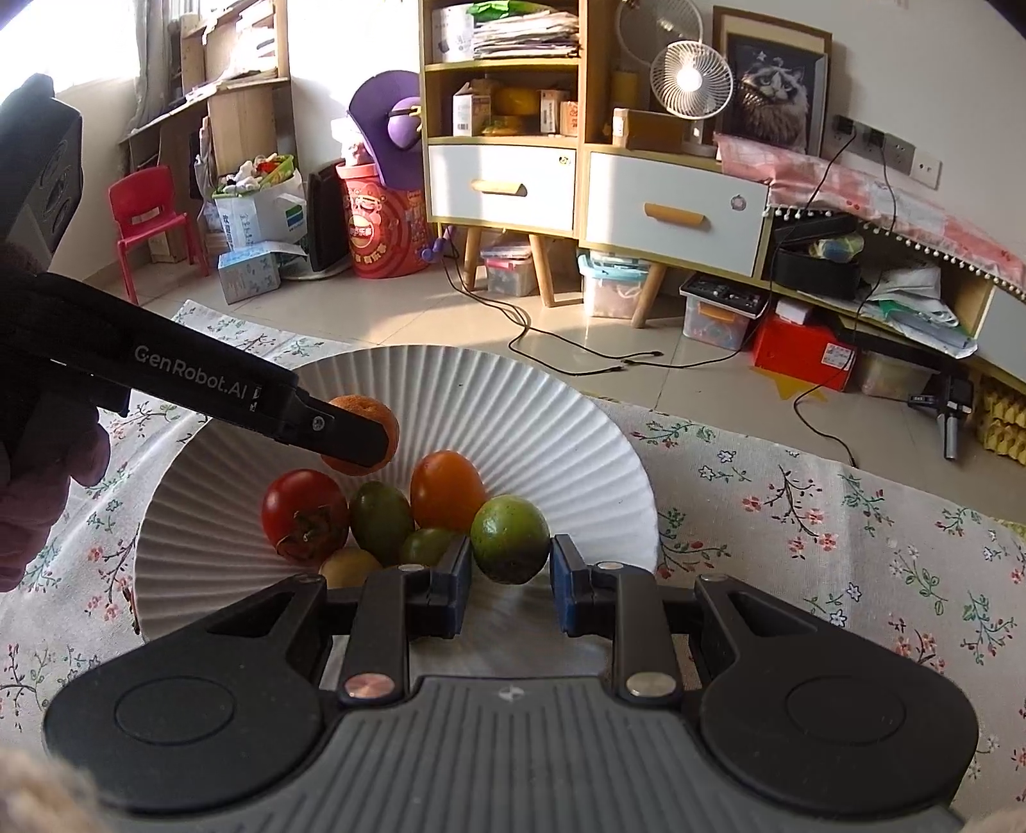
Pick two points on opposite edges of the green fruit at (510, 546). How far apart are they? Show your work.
Actual span ≈ 2.8 cm
Opposite edges: (510, 495), (510, 584)
Span in pixels = 584 - 495 = 89 px
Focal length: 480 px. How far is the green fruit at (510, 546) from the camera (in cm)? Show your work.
Distance = focal length · actual span / span in pixels = 480 · 2.8 / 89 = 15.1 cm
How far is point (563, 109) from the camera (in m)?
0.878
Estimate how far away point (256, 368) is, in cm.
10.2
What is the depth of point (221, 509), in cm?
17.9
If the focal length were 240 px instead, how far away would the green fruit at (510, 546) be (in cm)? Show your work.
Distance = focal length · actual span / span in pixels = 240 · 2.8 / 89 = 7.6 cm
